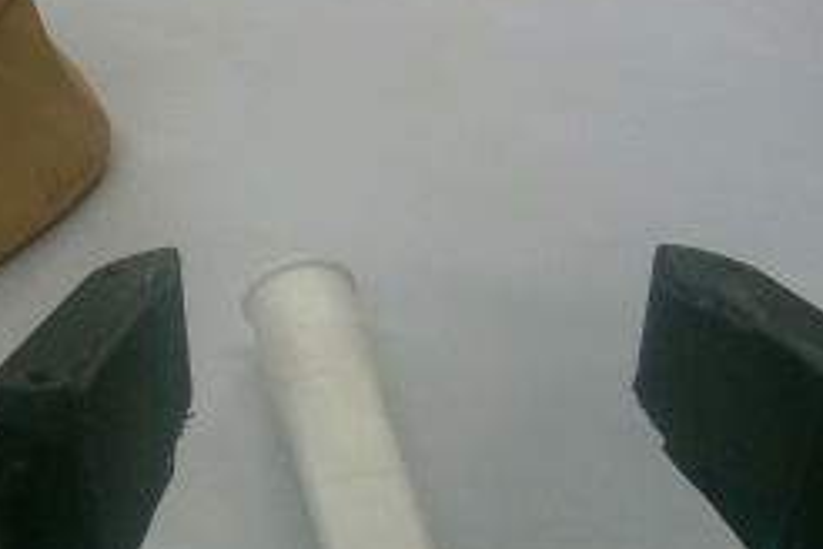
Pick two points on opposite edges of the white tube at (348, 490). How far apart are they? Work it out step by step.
Real span ≈ 1.9 cm
Edges: (304, 504), (407, 473)
Span in the image = sqrt((407 - 304)^2 + (504 - 473)^2) = 108 px
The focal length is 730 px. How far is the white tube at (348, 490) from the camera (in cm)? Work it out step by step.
Distance = focal length * real span / span in the image = 730 * 1.9 / 108 = 12.8 cm
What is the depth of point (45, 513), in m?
0.072
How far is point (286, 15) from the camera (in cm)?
27.4
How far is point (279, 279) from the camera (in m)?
0.157
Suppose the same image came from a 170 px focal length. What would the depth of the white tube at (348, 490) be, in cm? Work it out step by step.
Distance = focal length * real span / span in the image = 170 * 1.9 / 108 = 3.0 cm
